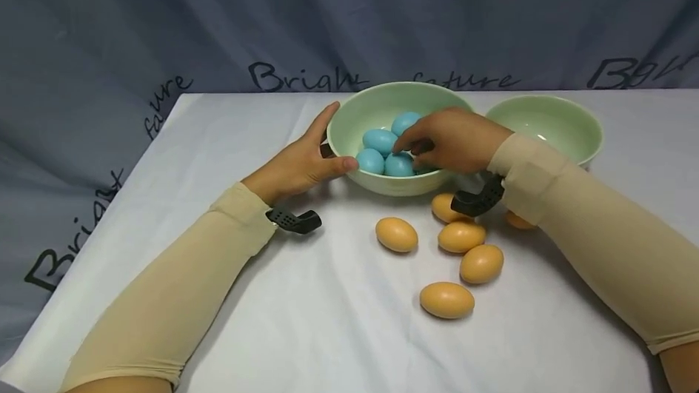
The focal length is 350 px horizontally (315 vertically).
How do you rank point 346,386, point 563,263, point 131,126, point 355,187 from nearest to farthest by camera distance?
point 346,386, point 563,263, point 355,187, point 131,126

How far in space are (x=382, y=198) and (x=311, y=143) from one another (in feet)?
0.417

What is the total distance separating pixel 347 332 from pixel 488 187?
23.6cm

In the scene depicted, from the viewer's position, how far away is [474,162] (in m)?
0.369

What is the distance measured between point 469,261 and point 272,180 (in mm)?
260

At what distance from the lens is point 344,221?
18.81 inches

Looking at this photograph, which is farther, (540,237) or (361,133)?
(361,133)

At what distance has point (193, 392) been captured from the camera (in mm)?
370

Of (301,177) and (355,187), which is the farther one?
(355,187)

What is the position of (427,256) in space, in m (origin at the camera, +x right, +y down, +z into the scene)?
(0.098, 0.085, 0.433)

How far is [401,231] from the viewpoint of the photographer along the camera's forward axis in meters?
0.431

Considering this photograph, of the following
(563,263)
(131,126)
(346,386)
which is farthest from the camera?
(131,126)

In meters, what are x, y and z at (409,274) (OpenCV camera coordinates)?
(0.073, 0.105, 0.416)

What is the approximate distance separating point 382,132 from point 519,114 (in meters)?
0.196

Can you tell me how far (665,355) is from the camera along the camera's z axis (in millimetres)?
290

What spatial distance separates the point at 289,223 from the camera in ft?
1.446

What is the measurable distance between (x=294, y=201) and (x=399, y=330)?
0.811 feet

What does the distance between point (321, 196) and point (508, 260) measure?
0.272 m

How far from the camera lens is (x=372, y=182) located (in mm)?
467

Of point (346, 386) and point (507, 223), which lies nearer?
point (346, 386)

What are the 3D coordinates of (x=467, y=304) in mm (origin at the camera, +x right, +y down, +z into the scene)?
(127, 130, 363)

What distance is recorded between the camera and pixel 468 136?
1.193 ft

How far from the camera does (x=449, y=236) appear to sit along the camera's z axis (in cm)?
41.4
